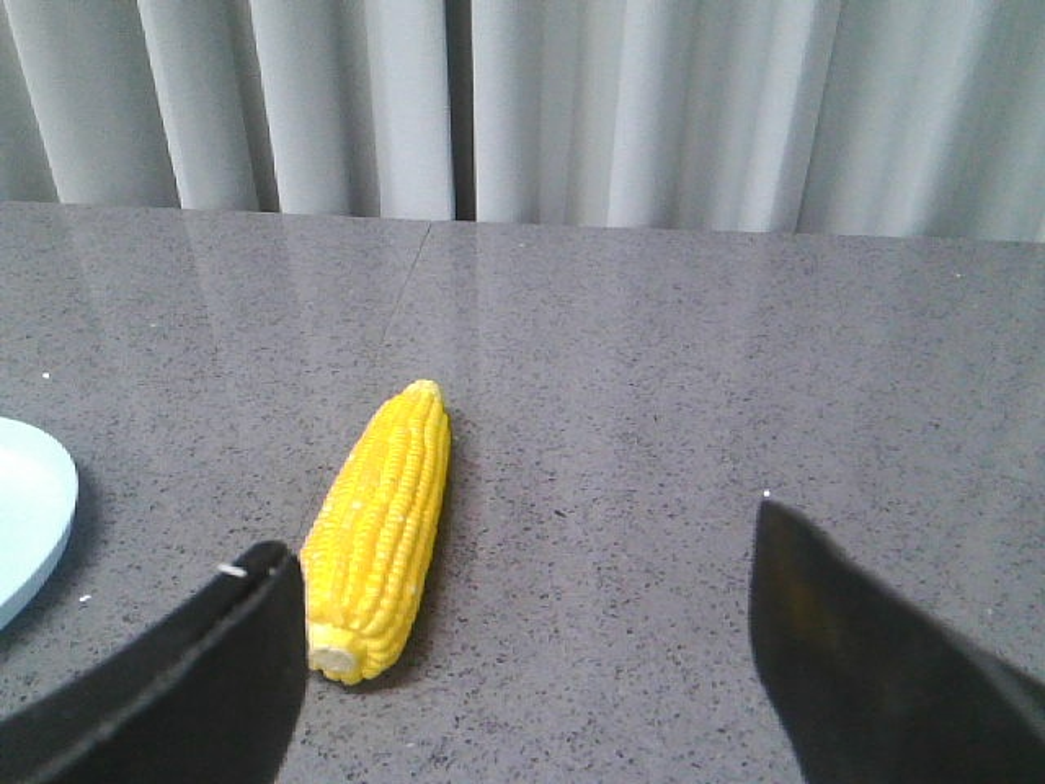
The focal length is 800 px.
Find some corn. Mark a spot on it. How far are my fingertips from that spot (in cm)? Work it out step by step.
Where the fingertips would meet: at (538, 593), depth ≈ 11.7 cm
Corn: at (371, 538), depth ≈ 31.6 cm
Ahead = object depth - fingertip depth = 31.6 - 11.7 = 19.9 cm
Right of the fingertips ≈ -6.0 cm
Down from the fingertips ≈ 3.3 cm
Total distance = √(ahead² + right² + down²) = √(19.9² + (-6.0)² + 3.3²) = 21.0 cm
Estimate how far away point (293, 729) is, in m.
0.110
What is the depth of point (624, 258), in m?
0.645
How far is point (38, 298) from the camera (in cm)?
57.4
